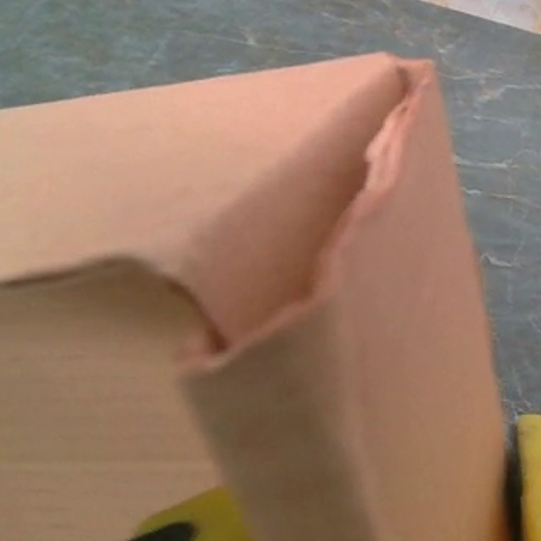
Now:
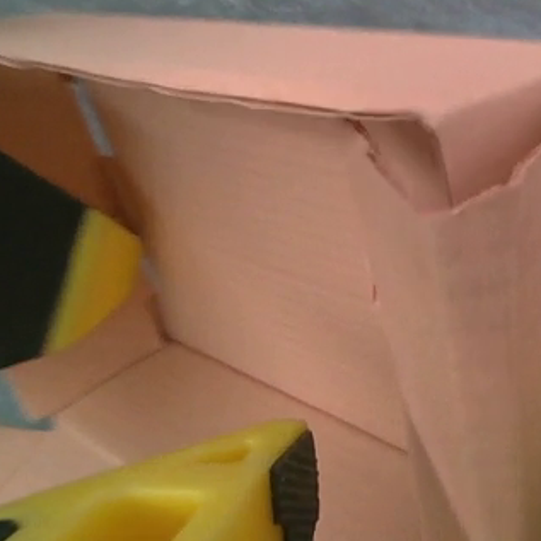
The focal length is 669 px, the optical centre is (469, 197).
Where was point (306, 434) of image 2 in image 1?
on the gripper
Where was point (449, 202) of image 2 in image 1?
moved
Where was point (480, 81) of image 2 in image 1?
moved
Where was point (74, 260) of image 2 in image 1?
out of view
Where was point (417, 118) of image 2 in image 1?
moved
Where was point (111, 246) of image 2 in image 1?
out of view
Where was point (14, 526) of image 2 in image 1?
on the gripper
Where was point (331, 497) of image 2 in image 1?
out of view
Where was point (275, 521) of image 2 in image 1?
on the gripper
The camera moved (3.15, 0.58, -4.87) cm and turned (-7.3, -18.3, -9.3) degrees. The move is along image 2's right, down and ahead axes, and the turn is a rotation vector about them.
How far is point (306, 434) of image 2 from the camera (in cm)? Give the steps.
In image 1: it moves with the camera, so can't triangulate
Depth ≈ 8.7 cm
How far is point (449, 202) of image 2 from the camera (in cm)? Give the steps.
In image 1: it moved, so can't triangulate
Depth ≈ 6.2 cm
